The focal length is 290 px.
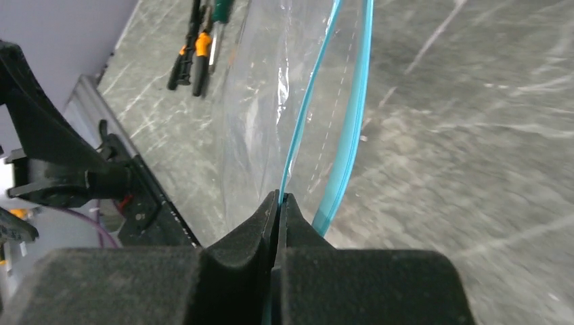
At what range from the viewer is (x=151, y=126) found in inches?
19.55

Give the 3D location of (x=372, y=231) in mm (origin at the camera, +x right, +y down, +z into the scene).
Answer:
(82, 71, 299)

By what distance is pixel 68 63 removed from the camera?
59.7 centimetres

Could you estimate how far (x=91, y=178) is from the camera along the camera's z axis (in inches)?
16.70

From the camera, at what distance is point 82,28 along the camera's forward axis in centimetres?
57.3

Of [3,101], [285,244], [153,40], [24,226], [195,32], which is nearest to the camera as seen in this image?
[285,244]

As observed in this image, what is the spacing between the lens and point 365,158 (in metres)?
0.310

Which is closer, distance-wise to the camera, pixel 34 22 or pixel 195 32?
pixel 195 32

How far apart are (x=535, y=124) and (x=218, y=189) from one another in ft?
1.165

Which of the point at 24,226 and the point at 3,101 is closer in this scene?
the point at 24,226

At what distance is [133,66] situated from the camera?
0.541m

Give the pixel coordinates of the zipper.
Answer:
(302, 112)

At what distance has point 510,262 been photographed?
241 mm

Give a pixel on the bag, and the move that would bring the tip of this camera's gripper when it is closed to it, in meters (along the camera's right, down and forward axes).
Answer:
(264, 101), offset (-0.031, -0.096, 0.234)

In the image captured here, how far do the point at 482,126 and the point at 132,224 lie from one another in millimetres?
505

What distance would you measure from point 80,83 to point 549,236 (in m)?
0.804

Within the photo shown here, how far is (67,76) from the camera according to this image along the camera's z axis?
61.4 cm

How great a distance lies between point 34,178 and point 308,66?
14.88 inches

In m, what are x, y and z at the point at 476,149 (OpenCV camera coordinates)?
(0.165, -0.010, 0.262)
